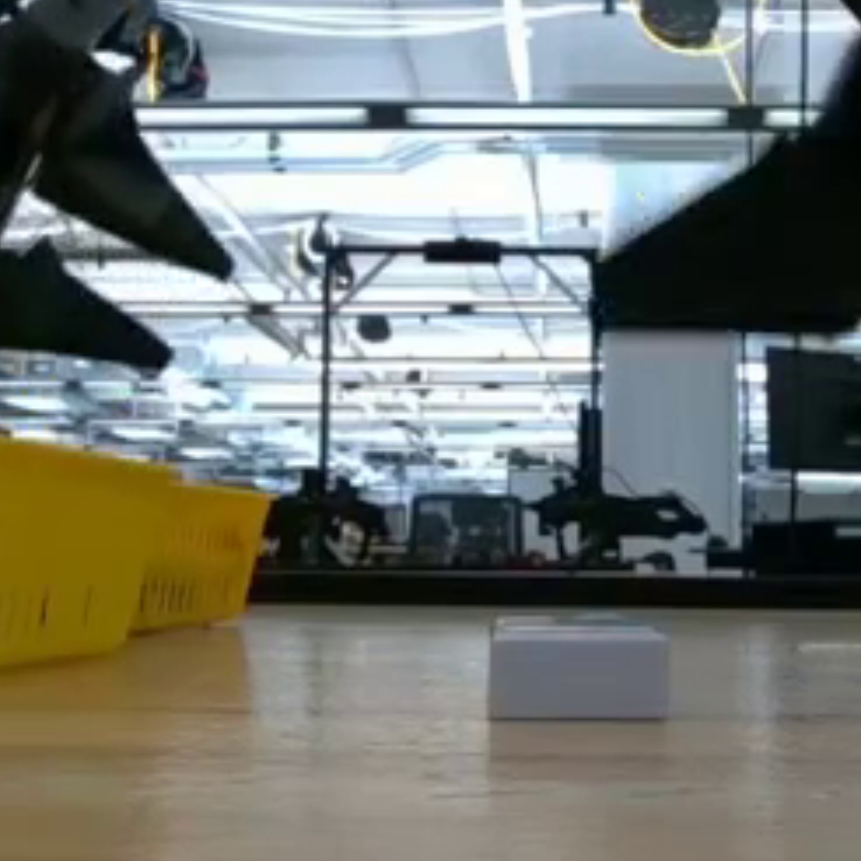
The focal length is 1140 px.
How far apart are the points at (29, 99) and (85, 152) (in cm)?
4.3
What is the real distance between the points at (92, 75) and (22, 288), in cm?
9.9
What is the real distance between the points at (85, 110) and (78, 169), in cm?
2.0
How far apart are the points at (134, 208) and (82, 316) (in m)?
0.07
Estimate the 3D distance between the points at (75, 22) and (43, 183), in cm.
5.5
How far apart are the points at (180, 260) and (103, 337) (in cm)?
6.1
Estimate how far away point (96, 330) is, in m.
0.45
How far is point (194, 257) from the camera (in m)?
0.42
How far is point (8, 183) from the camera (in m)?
0.42
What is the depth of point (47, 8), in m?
0.36
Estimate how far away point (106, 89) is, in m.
0.40
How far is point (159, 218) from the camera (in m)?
0.41
